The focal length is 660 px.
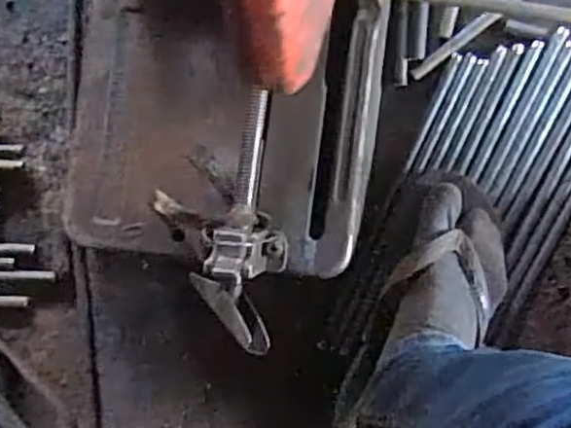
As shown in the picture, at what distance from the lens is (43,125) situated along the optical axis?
0.670m

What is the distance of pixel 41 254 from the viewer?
0.672 m

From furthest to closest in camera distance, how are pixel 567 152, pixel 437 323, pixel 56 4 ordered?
pixel 56 4, pixel 567 152, pixel 437 323

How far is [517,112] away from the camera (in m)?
0.603

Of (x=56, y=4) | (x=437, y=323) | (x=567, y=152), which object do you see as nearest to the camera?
(x=437, y=323)

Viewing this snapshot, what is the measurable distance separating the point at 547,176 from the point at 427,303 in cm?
17.7

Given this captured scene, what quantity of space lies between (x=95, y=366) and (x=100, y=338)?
0.085 ft

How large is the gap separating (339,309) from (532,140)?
24.5cm

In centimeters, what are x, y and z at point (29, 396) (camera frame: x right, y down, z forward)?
(-23.2, 16.7, 65.1)

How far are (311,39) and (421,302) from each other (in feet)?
1.177

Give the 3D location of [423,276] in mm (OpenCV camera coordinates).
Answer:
(119, 54, 557)

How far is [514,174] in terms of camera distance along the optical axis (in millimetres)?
602

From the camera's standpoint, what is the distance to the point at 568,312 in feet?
1.965

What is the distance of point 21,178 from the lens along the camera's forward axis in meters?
0.671

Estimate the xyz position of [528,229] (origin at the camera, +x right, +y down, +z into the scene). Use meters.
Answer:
(0.231, 0.015, 0.604)

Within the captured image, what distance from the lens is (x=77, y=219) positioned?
0.598 m

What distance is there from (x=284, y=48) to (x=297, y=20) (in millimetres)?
10

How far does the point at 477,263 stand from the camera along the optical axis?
0.568 metres

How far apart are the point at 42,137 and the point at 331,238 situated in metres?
0.309

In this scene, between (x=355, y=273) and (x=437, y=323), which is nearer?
(x=437, y=323)

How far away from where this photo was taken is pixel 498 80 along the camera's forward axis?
1.982 feet

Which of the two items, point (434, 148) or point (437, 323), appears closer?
point (437, 323)
